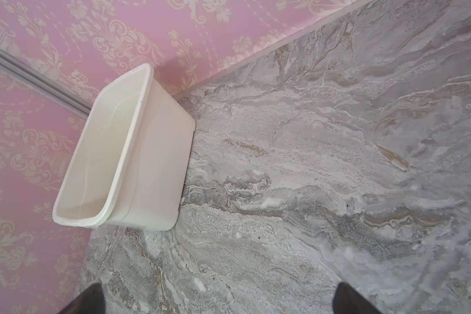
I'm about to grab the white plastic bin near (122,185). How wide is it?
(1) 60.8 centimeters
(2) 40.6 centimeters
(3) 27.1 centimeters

(3) 27.1 centimeters

